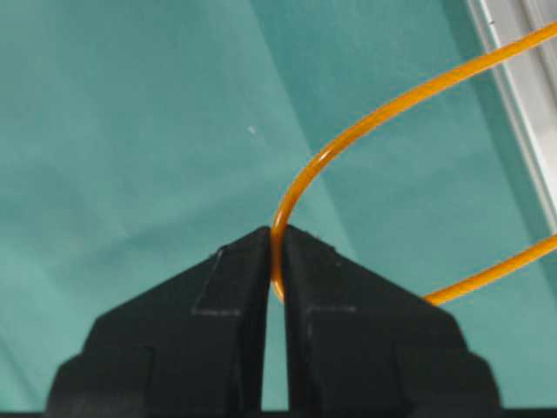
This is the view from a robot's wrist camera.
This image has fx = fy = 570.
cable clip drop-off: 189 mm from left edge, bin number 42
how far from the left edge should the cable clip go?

189 mm

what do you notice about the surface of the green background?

it's mostly plain, with faint creases or lines and a few tiny pale specks.

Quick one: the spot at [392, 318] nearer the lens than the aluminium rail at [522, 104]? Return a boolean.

true

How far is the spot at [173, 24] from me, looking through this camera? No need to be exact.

27 centimetres

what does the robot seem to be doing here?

gripping or moving an orange cable-like strand

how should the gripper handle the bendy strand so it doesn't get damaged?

hold it gently and avoid bending it sharply or making a kink.

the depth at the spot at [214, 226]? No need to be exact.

30 centimetres

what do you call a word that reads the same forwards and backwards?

a palindrome

